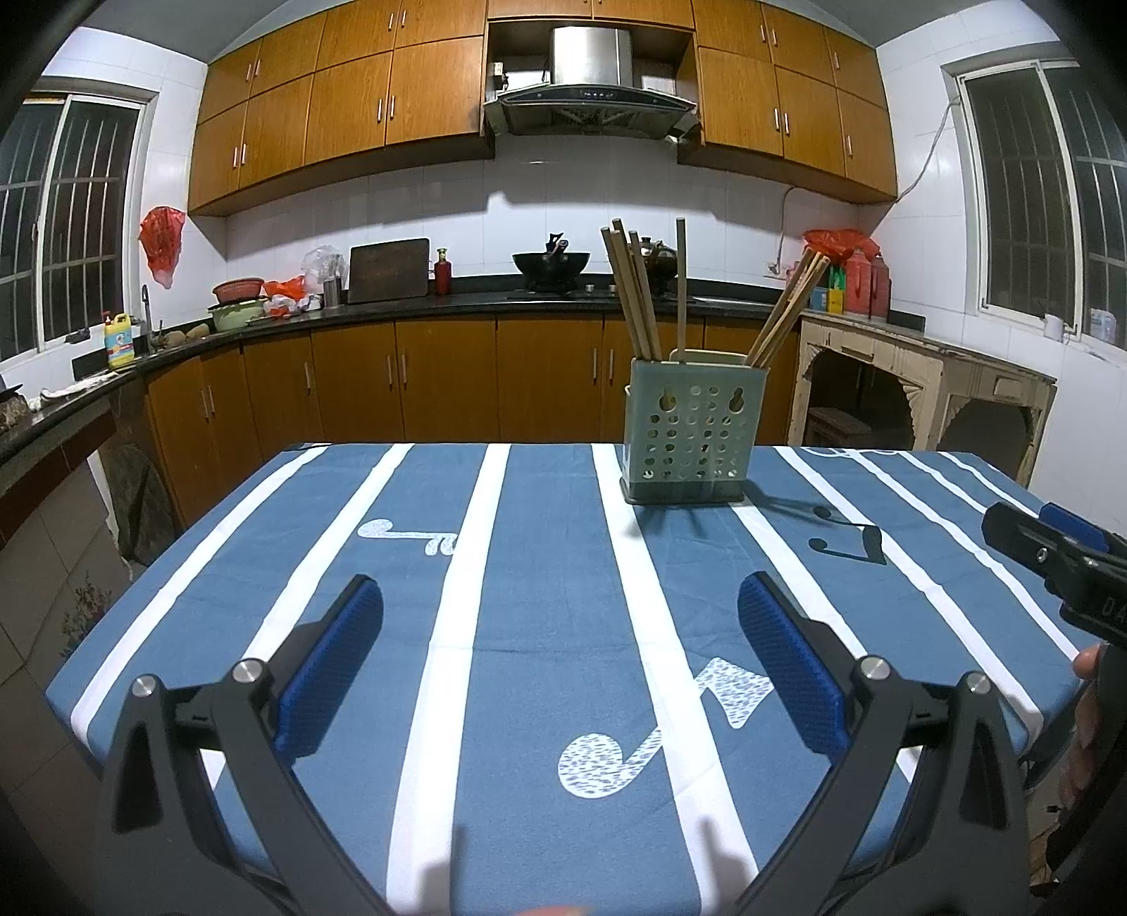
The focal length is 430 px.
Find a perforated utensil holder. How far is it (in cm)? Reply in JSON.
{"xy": [694, 411], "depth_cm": 38.4}
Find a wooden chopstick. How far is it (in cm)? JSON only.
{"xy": [616, 265], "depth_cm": 30.5}
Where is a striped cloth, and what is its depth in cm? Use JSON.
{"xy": [561, 720], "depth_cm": 20.1}
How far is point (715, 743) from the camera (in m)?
0.181
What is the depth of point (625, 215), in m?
1.808
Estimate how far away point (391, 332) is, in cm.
145.5
